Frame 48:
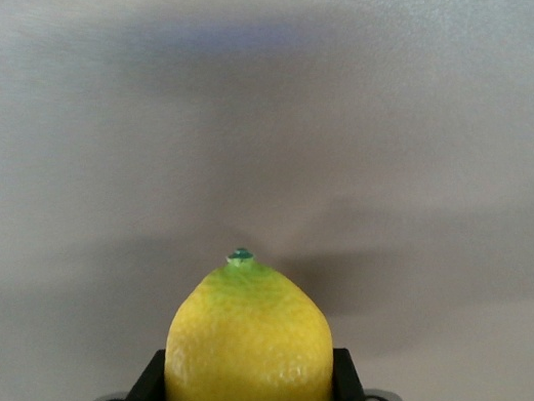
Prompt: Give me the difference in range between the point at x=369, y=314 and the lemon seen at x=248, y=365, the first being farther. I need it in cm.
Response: 7.8

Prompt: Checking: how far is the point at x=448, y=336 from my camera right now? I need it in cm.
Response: 19.1

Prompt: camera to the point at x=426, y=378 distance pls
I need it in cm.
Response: 20.5

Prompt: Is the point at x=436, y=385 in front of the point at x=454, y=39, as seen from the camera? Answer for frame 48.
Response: no

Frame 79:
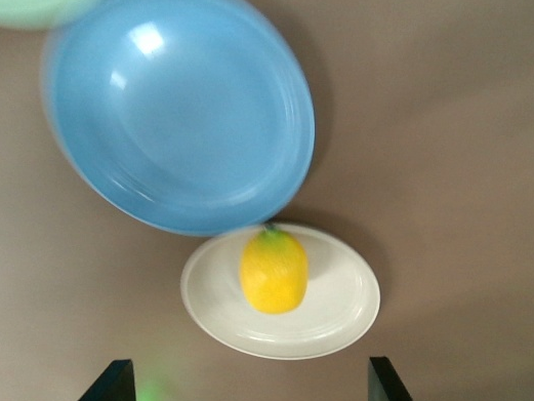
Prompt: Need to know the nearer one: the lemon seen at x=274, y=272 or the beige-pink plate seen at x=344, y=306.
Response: lemon

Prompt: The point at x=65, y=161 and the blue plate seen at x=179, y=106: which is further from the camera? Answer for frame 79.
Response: point at x=65, y=161

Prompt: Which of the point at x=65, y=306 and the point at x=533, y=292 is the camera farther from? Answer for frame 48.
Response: point at x=65, y=306

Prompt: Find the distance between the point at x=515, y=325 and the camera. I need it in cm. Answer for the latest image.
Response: 40.5

